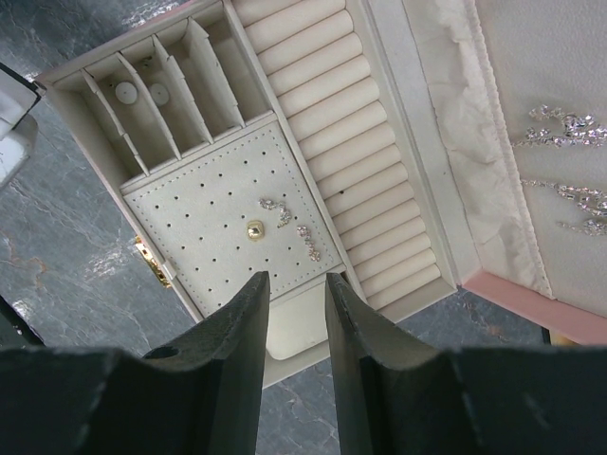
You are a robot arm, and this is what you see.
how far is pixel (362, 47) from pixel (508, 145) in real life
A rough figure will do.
10 cm
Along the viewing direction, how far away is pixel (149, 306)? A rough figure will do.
31 cm
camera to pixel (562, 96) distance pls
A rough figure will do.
15 cm
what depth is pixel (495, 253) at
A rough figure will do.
24 cm
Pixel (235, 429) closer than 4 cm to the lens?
no
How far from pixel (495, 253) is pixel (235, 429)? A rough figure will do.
22 cm
